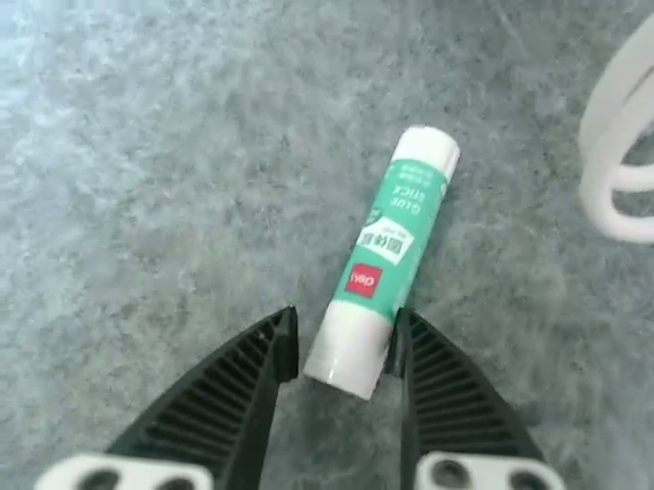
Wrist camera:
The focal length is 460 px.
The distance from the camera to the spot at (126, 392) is 12.9cm.
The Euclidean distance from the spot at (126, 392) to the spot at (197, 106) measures 9.3cm.
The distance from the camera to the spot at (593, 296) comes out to 14.9cm.
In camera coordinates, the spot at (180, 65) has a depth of 15.9cm.
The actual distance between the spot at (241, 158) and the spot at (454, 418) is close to 10.4cm.
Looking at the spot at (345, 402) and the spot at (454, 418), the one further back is the spot at (345, 402).
